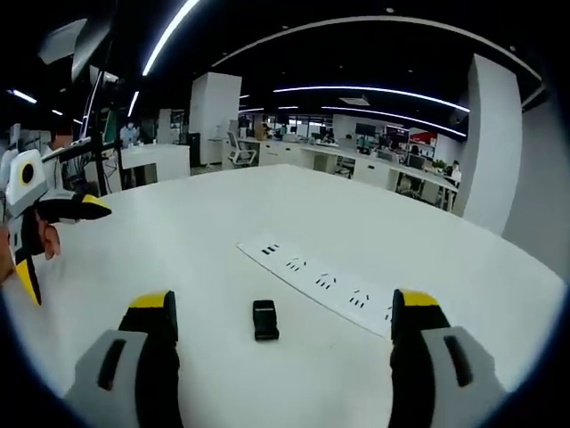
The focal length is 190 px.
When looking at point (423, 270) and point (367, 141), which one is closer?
point (423, 270)

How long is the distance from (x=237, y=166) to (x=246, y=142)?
1.879ft

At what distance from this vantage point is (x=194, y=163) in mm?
4116

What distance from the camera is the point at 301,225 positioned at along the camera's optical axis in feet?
1.024

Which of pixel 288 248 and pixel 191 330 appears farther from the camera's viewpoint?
pixel 288 248

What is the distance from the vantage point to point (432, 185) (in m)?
3.229

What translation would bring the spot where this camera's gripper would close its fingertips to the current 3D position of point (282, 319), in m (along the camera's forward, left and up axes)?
(0.016, 0.013, -0.038)

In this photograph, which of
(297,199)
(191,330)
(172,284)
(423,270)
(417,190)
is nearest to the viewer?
(191,330)

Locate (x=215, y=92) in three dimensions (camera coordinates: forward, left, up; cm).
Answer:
(369.1, 167.4, 294.5)

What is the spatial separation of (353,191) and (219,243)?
0.436 metres

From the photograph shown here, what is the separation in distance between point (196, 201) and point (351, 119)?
5.010 m

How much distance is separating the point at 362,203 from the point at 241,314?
39.8 centimetres

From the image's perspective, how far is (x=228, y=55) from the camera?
279.8 cm

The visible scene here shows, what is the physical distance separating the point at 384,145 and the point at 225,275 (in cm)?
474.9

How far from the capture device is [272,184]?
1.749 ft

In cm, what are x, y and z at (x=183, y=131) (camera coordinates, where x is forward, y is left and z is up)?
(453.7, 295.9, 236.3)

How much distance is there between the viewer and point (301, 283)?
18.9cm

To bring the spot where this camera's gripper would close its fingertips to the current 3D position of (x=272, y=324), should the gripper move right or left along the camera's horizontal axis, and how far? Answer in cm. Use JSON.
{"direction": "left", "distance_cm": 2.1}

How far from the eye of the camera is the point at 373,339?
121mm

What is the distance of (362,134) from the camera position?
4.220 metres

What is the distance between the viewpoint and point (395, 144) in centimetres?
377.9

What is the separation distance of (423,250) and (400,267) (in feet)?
0.299

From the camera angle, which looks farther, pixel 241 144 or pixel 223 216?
pixel 241 144

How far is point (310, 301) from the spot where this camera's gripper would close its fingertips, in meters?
0.051

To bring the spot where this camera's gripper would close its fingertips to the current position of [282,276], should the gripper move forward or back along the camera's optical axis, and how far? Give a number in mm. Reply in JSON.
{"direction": "forward", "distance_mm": 68}

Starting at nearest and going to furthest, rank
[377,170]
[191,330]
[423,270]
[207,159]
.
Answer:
[191,330] < [423,270] < [377,170] < [207,159]

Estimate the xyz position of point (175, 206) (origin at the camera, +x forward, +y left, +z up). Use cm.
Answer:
(34.1, 22.4, 1.2)
